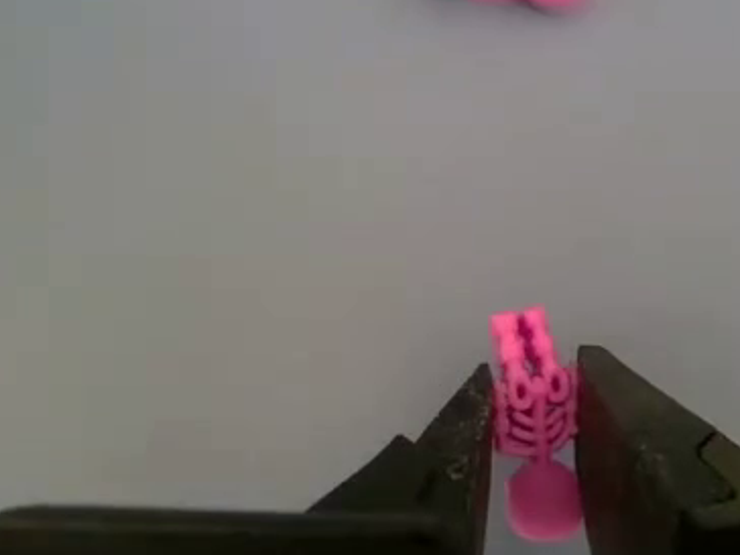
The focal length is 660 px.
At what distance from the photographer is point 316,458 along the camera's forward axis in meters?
0.120

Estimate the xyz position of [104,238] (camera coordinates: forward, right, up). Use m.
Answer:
(0.140, -0.053, 0.008)

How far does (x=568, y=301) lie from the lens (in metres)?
0.119

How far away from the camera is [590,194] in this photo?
4.89 inches

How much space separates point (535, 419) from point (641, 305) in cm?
3.8

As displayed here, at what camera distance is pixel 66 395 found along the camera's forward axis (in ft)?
0.433

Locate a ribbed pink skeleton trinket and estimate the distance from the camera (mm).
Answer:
(531, 405), 94 mm

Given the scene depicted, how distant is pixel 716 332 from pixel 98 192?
125 mm

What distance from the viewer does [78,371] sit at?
0.436 ft

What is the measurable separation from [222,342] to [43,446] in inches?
1.49

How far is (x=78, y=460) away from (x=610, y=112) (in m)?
0.122

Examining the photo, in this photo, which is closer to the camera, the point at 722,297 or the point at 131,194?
the point at 722,297

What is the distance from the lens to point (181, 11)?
0.502 ft

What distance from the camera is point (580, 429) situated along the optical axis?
8.5 centimetres

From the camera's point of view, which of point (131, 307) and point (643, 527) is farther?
point (131, 307)

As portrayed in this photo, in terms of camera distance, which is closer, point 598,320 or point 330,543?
point 330,543

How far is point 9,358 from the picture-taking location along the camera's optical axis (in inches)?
5.36

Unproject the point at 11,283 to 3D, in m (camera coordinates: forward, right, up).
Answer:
(0.141, -0.071, -0.001)
